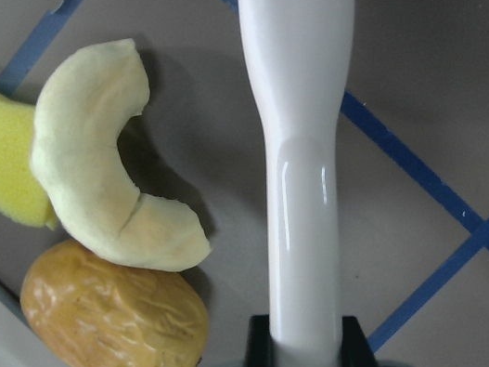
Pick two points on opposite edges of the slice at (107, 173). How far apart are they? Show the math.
Real size ≈ 9.6 cm
Opposite edges: (65, 60), (143, 268)
Apparent size = √((143 - 65)² + (268 - 60)²) = 222 px
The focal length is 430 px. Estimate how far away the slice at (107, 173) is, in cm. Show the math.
Distance from the camera = focal length · real size / apparent size = 430 · 9.6 / 222 = 18.6 cm
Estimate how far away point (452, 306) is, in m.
0.238
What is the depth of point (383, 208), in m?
0.226
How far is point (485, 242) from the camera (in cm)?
23.1
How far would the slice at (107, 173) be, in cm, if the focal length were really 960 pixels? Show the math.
Distance from the camera = focal length · real size / apparent size = 960 · 9.6 / 222 = 41.5 cm
